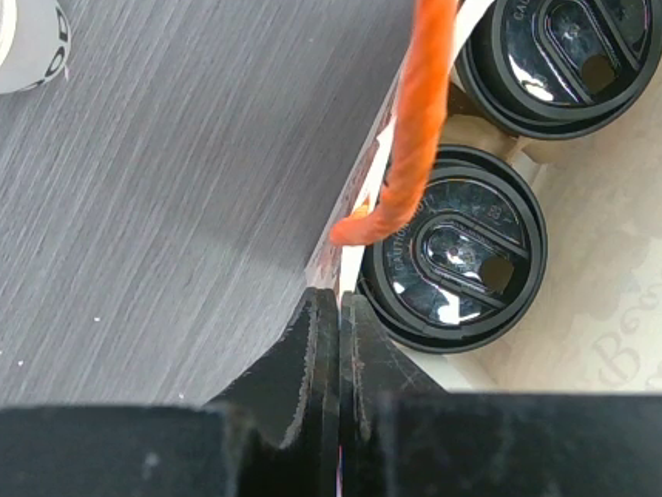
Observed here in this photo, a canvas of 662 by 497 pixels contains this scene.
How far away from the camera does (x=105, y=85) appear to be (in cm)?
36.0

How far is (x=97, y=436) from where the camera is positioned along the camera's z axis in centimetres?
3.4

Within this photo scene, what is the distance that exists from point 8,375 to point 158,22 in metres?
0.238

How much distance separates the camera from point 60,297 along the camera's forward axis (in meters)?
0.381

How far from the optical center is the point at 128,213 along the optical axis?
0.375 m

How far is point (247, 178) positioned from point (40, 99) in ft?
0.424

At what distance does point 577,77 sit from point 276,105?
176 mm

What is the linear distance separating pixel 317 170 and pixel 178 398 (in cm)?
17.3

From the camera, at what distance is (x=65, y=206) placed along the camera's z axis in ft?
1.218

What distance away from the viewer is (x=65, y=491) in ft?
0.106

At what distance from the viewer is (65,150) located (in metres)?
0.365

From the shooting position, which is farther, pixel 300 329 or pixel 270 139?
pixel 270 139

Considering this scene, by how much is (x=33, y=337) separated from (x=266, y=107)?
0.671 ft

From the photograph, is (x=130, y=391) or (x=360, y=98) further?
(x=130, y=391)

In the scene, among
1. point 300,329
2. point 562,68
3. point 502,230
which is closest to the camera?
point 300,329

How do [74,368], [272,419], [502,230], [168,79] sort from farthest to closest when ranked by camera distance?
[74,368] > [168,79] > [502,230] > [272,419]

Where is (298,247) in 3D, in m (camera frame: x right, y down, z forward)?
(-0.020, -0.001, 0.387)

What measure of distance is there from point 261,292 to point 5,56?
0.649 feet

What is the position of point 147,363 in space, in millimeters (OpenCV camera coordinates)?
(-117, 73, 394)

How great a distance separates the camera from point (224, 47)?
1.183ft

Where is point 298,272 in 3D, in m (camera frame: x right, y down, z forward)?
(-0.020, 0.015, 0.390)

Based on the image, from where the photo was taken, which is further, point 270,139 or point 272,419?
point 270,139

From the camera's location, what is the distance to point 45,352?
0.387m
